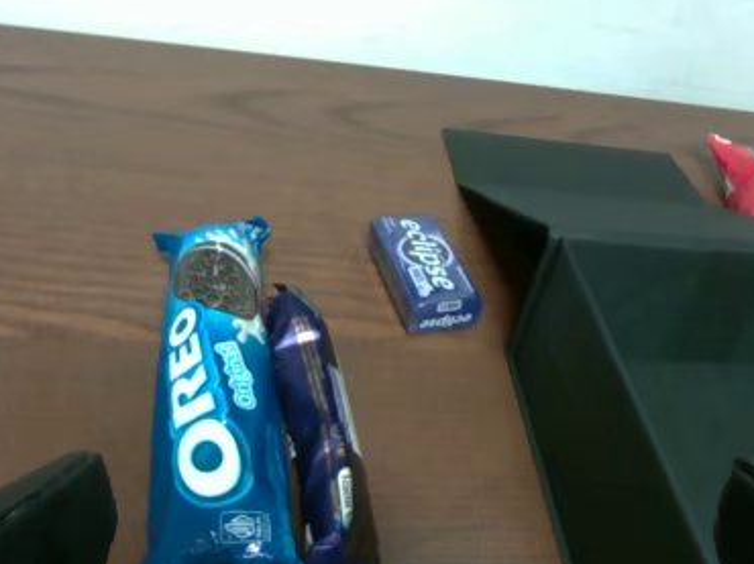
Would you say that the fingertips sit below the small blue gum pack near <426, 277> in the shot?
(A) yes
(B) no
(A)
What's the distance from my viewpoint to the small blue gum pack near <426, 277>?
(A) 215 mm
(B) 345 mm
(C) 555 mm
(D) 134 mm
(B)
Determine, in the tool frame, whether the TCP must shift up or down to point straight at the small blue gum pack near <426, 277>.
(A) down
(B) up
(A)
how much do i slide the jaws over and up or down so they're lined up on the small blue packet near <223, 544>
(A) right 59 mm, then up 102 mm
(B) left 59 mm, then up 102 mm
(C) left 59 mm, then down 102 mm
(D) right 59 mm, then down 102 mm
(C)
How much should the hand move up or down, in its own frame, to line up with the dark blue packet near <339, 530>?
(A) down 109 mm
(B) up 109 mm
(A)
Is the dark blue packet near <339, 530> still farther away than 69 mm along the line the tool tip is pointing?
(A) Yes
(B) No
(A)
